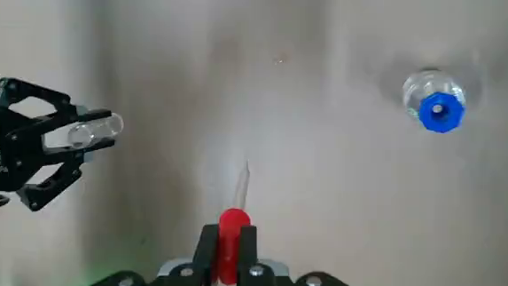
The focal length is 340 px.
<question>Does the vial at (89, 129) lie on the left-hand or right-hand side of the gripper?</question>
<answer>left</answer>
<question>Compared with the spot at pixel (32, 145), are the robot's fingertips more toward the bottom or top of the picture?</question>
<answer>bottom</answer>
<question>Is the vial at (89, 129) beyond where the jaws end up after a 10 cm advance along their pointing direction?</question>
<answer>yes</answer>
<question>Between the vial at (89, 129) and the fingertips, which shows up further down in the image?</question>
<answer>the fingertips</answer>
